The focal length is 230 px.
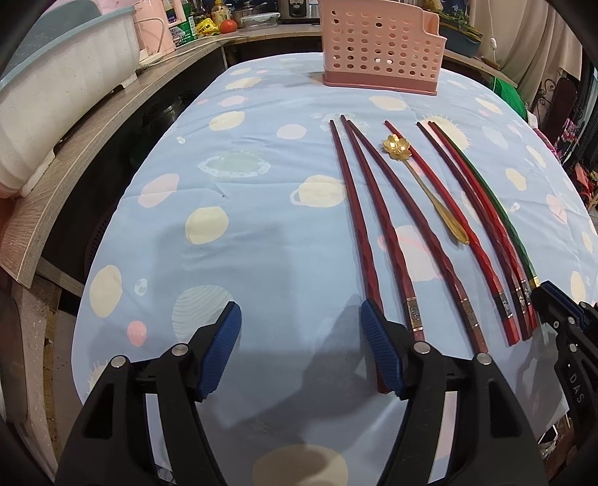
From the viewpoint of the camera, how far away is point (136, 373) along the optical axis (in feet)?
0.199

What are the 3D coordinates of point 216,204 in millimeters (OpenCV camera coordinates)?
(-65, -30, 171)

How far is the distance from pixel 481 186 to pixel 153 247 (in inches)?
11.50

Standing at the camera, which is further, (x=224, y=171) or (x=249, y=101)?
(x=249, y=101)

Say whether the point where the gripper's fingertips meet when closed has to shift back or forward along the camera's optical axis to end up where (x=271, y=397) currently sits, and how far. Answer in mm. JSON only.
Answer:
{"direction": "back", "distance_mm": 29}

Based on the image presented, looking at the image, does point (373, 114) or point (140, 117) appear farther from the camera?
point (140, 117)

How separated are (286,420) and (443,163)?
240mm

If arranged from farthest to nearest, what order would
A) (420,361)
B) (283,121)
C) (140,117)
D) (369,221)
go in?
(140,117) > (283,121) > (369,221) > (420,361)

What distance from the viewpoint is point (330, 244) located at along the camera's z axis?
5.76 inches

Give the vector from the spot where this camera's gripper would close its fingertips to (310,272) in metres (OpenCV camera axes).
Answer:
(0.007, -0.017, 0.007)

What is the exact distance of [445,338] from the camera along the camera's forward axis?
10.8 cm

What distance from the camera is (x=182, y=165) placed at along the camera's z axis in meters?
0.205

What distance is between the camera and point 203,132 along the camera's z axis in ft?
0.766

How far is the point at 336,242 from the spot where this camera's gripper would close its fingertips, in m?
0.045

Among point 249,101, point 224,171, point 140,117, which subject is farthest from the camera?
point 140,117

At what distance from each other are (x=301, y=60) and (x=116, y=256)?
47.5 cm

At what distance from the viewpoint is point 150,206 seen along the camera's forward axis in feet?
0.589

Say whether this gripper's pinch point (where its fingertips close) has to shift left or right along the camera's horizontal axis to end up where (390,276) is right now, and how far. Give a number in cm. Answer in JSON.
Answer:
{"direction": "right", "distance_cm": 5.5}

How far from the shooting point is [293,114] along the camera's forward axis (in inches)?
9.18

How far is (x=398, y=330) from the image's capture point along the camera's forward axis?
3.42 inches

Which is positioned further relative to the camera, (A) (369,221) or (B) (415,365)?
(A) (369,221)

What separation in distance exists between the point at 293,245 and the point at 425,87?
33.4 cm

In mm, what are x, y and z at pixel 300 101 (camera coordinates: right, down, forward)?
(1, -178, 252)

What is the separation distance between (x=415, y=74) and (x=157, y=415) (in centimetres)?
47.0

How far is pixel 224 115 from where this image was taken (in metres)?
0.249

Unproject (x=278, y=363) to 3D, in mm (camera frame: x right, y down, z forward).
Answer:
(-11, 65, 112)

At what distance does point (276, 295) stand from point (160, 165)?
0.650ft
